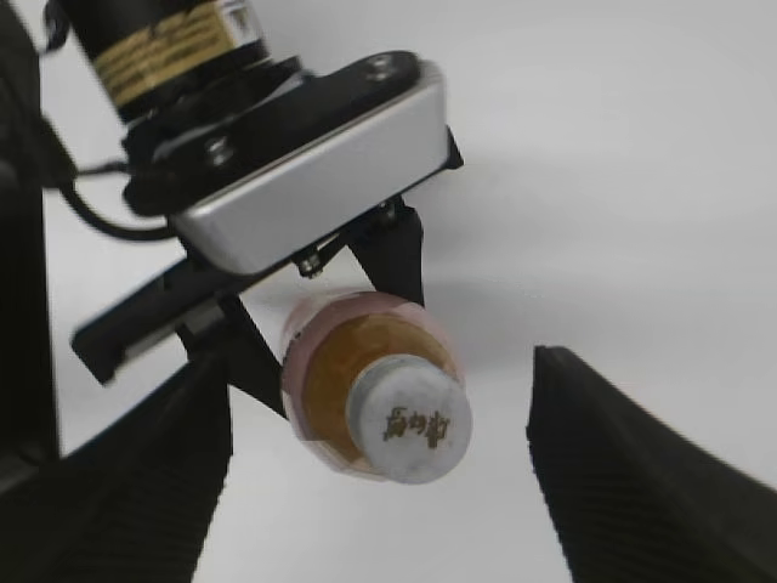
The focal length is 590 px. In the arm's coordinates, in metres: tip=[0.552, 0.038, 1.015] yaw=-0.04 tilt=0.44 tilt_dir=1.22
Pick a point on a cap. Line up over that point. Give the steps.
Cap: pixel (407, 424)
Going straight down, the gripper lands at: (362, 364)
Error right in the picture ≈ 0.010 m
Error up in the picture ≈ -0.014 m
Picture right, in the arm's axes = (cos(yaw), sin(yaw)) = (cos(-0.04), sin(-0.04)) = (0.999, -0.040)
Picture up, in the arm's axes = (-sin(yaw), cos(yaw)) = (0.040, 0.999)
Move = error right × picture right + error up × picture up = 0.010 × (0.999, -0.040) + (-0.014) × (0.040, 0.999) = (0.009, -0.014) m
Goal = tip + move = (0.552, 0.038) + (0.009, -0.014) = (0.561, 0.024) m
Distance to move = √(0.009² + (-0.014)²) = 0.017 m
Lined up before moving (within 0.02 m)? 0.017 < 0.02, so yes
